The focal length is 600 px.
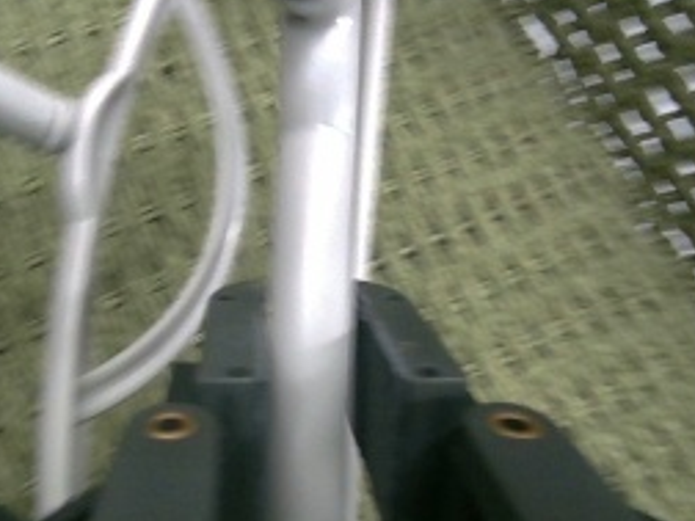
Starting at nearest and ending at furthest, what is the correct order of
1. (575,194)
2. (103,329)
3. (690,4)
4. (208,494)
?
1. (208,494)
2. (103,329)
3. (690,4)
4. (575,194)

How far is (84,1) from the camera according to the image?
217mm

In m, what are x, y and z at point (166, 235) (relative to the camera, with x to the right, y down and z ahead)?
(-0.060, -0.008, 0.192)

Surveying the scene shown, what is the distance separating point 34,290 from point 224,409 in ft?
0.43

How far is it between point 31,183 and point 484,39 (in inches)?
7.21

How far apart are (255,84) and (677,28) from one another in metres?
0.14

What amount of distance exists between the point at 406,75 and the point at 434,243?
0.230 ft

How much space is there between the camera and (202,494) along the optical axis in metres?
0.06

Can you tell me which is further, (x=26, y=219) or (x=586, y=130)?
(x=586, y=130)

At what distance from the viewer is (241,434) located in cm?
7.5

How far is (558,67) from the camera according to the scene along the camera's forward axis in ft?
0.84

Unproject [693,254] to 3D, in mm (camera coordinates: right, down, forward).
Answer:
(121, -1, 233)

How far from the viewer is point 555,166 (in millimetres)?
240

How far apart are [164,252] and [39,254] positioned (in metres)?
0.04

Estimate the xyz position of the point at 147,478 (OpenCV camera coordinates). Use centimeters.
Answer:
(-2.1, 2.3, 5.9)

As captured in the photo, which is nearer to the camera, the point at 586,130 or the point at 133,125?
the point at 133,125

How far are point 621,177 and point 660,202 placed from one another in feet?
0.05

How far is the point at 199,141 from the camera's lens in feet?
0.68

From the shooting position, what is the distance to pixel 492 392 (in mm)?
202

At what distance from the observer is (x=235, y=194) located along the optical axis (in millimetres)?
203

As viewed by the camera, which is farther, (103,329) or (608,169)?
(608,169)

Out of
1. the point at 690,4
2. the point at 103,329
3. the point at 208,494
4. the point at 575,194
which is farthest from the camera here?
the point at 575,194

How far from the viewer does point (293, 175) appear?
9.8cm
